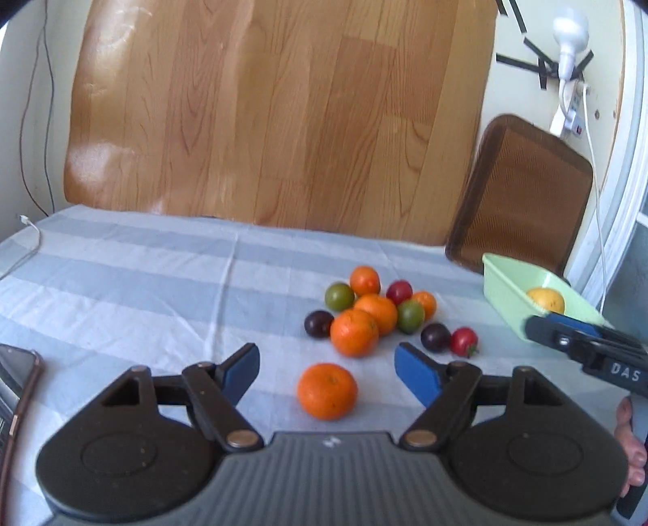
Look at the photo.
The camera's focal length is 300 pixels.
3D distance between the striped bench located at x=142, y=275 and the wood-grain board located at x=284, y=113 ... 323 millimetres
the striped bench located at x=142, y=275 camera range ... 271 millimetres
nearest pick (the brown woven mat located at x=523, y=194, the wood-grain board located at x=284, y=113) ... the wood-grain board
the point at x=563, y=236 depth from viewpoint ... 570 millimetres
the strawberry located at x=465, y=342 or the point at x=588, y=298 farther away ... the point at x=588, y=298
